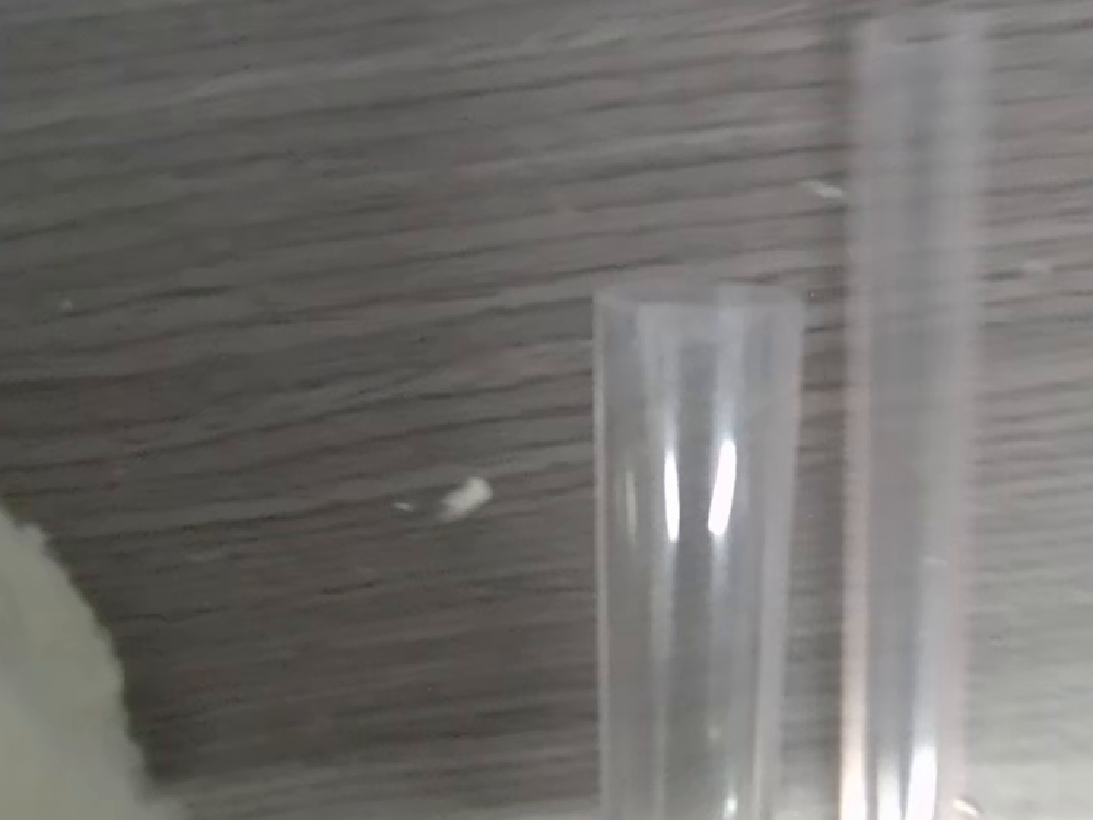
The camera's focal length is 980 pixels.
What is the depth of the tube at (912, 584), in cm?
13.7
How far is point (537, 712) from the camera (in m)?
0.134
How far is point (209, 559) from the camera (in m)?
0.130
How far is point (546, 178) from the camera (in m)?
0.127
